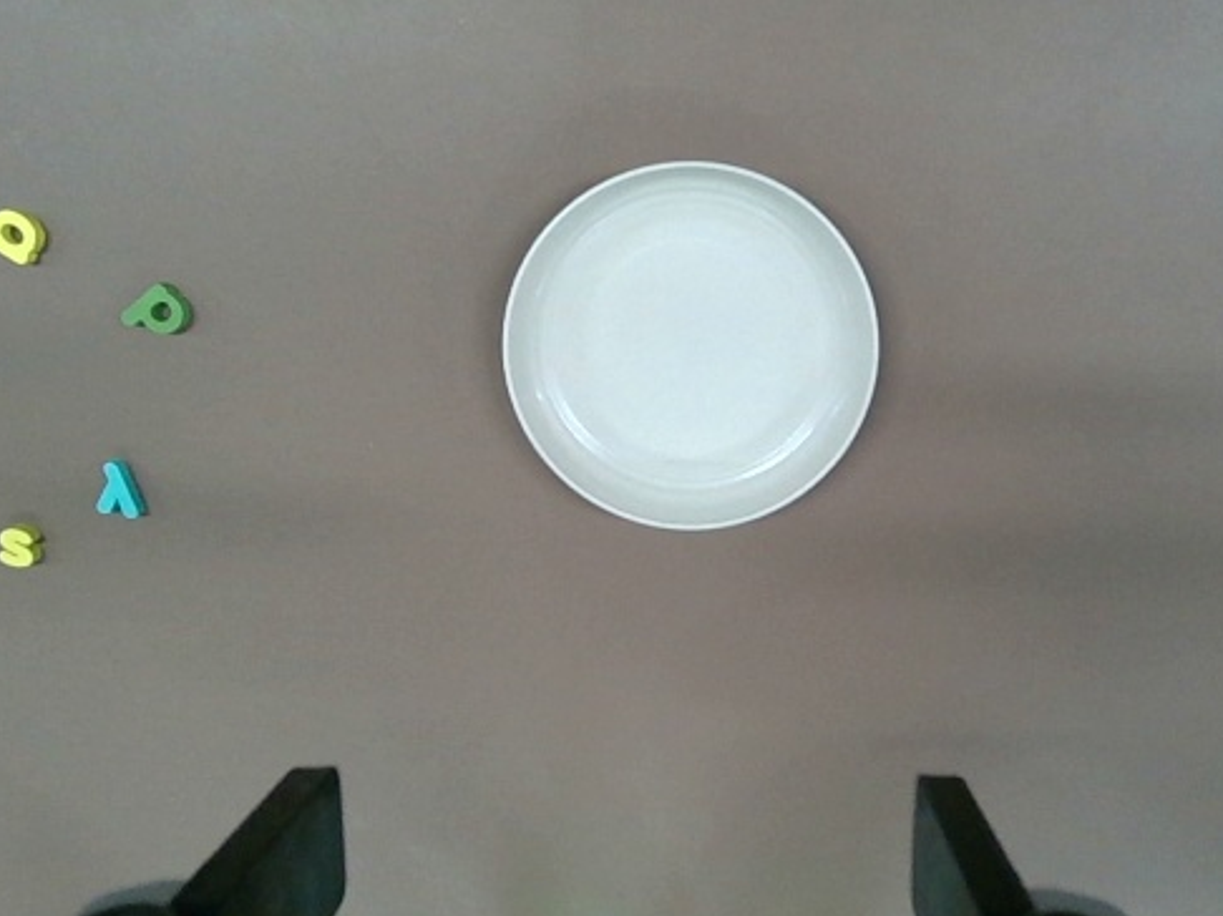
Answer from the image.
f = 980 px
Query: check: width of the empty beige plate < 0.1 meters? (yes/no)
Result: No
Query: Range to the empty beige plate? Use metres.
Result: Approx. 0.536 meters
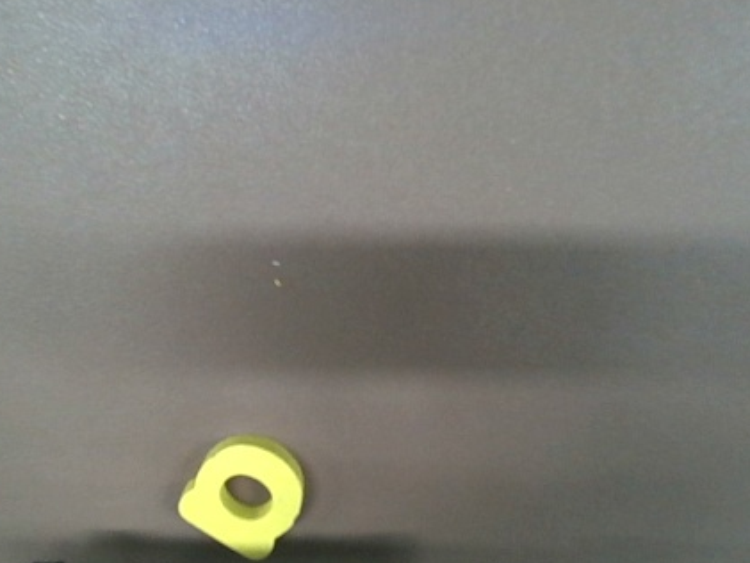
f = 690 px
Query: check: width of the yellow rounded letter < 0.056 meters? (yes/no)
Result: Yes
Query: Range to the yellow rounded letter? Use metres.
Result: Approx. 0.154 meters
